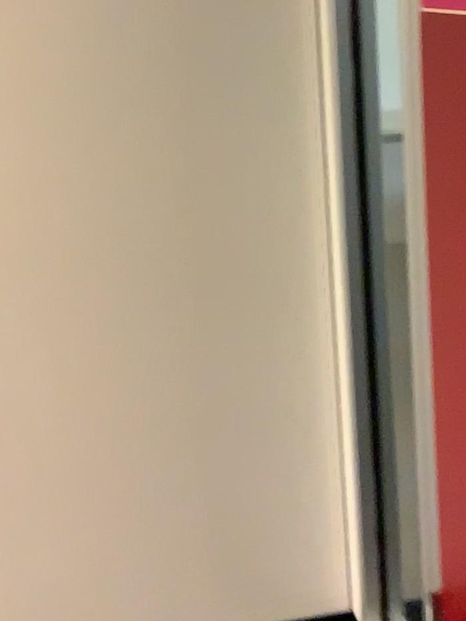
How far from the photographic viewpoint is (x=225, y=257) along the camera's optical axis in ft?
7.15

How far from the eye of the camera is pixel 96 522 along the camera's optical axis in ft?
7.54

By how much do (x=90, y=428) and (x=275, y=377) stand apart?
39cm

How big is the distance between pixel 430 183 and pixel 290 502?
38.5 inches

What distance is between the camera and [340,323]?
88.5 inches

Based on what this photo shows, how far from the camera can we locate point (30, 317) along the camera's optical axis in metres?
2.14

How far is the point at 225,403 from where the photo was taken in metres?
2.27

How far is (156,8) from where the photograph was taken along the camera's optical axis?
6.58 ft

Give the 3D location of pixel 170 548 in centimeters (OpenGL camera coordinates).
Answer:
(-13, -50, -235)

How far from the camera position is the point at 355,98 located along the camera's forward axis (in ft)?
6.72

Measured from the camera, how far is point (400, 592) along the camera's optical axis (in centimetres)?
244

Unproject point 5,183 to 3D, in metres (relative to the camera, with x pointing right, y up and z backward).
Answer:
(-0.44, 0.24, -2.05)

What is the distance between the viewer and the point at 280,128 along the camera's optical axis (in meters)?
2.12

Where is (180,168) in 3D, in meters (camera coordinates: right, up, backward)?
(-0.10, 0.28, -2.11)
